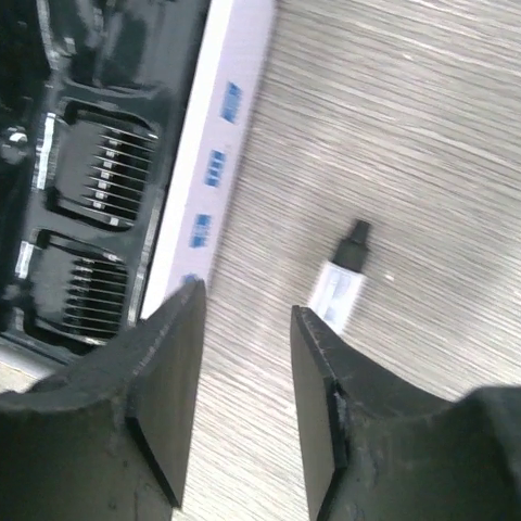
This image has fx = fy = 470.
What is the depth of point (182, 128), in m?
0.19
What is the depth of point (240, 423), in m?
0.25
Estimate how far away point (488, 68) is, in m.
0.20
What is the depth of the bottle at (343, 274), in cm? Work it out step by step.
True size ≈ 2.1 cm
Endpoints: (322, 266), (363, 282)
Apparent size = sqrt((363 - 322)^2 + (282 - 266)^2) = 44 px
Distance = focal length * true size / apparent size = 470 * 2.1 / 44 = 22.4 cm
